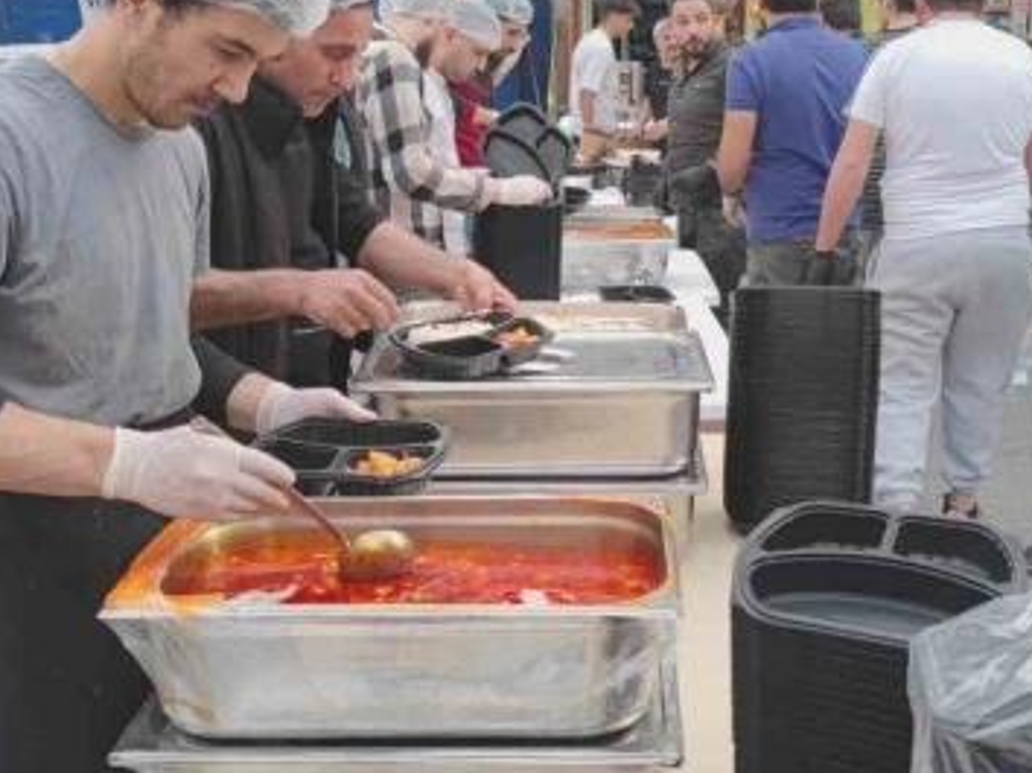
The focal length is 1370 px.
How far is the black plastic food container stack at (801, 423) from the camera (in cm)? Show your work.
Edges: (758, 287), (747, 533)
Physical span ≈ 38.8 cm
Span in the image = √((758 - 747)² + (533 - 287)²) = 246 px
Distance = focal length · physical span / span in the image = 1370 · 38.8 / 246 = 216.1 cm
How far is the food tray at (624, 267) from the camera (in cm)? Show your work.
Edges: (561, 262), (667, 269)
Physical span ≈ 32.1 cm
Span in the image = √((667 - 561)² + (269 - 262)²) = 106 px
Distance = focal length · physical span / span in the image = 1370 · 32.1 / 106 = 414.9 cm
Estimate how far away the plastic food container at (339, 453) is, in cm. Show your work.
Edges: (254, 444), (446, 444)
Physical span ≈ 24.5 cm
Span in the image = 446 - 254 = 192 px
Distance = focal length · physical span / span in the image = 1370 · 24.5 / 192 = 174.8 cm
